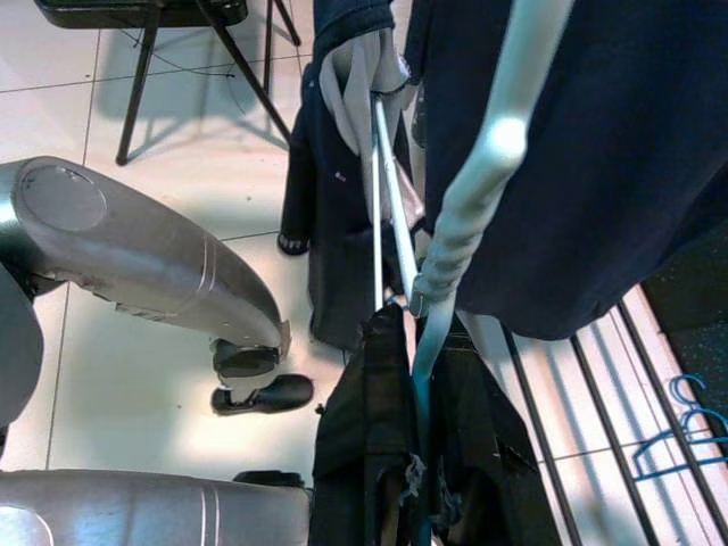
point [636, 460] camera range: 76 centimeters
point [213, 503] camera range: 34 centimeters
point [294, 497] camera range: 45 centimeters
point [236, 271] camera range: 45 centimeters
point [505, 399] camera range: 8 centimeters
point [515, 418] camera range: 7 centimeters
